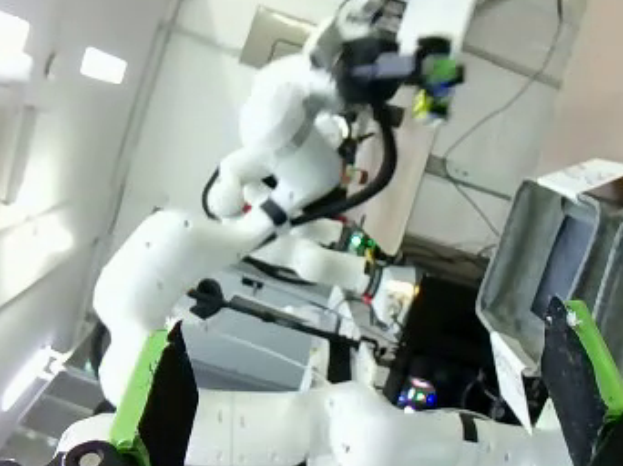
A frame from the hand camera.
Input: How far off is the spot at pixel <26, 350> from the spot at pixel <201, 117>?
A: 1.70 m
B: 2.58 m
C: 1.12 m
D: 0.73 m
Output: B
Input: Need depth of the spot at pixel <19, 11> from the camera.
A: 5.56 m
B: 2.71 m
Output: B
Input: Checking: how far is the spot at pixel <199, 66> from the spot at pixel <345, 106>?
A: 1.65 m
B: 5.15 m
C: 9.10 m
D: 2.92 m
Output: B
Input: Estimate the distance between the camera and the spot at pixel <345, 106>.
A: 0.90 m
B: 0.56 m
Output: A
Input: Is the spot at pixel <183, 50> nearer to the camera than the spot at pixel <26, 350>, or the other way round?
A: the spot at pixel <26, 350>
B: the spot at pixel <183, 50>
Output: A
Input: The spot at pixel <201, 117> is how far from the camera?
A: 3.48 m
B: 9.81 m
C: 2.07 m
D: 5.84 m
Output: D
Input: I want to know how far the spot at pixel <199, 66> is from the camera.
A: 27.12 m
B: 5.77 m
C: 12.51 m
Output: B
Input: What's the camera depth reading for the spot at pixel <135, 164>?
A: 11.94 m
B: 5.86 m
C: 24.30 m
D: 2.88 m
Output: B
